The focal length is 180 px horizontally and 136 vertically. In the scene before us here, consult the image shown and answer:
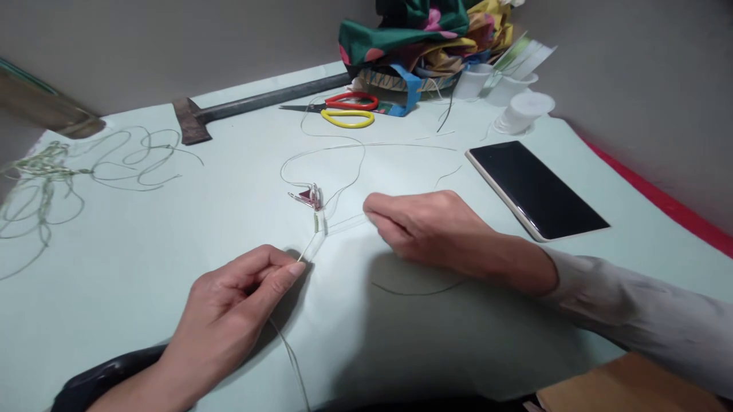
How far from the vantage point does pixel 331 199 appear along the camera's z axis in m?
0.223

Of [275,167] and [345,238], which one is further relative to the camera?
[275,167]

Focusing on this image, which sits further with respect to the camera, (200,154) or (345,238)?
(200,154)

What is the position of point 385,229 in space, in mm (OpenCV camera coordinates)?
(24, 27, 156)

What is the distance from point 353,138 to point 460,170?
15.9 cm

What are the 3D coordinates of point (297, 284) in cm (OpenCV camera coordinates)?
(-6.0, 10.5, 18.0)

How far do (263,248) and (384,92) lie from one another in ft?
1.240

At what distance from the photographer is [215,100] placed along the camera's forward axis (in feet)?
0.998

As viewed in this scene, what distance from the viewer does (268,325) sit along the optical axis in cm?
16.4

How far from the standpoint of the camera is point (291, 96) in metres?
0.306

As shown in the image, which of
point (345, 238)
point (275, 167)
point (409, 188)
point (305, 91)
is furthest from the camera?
point (305, 91)

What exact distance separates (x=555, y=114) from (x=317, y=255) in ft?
1.412

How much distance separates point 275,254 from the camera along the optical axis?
5.87 inches

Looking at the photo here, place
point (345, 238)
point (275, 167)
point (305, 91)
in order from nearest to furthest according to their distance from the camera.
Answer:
point (345, 238)
point (275, 167)
point (305, 91)

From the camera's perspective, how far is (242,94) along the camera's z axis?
303mm

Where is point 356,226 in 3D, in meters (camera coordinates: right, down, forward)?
(-0.001, 0.032, 0.205)

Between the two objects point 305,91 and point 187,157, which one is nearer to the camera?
point 187,157

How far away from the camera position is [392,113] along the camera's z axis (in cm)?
28.8

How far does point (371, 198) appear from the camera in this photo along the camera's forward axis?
0.486 feet

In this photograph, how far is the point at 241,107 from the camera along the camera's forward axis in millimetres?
295

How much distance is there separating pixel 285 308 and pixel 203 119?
374 millimetres

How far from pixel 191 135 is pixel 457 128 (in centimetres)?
40.1

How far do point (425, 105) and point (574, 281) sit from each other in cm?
33.2
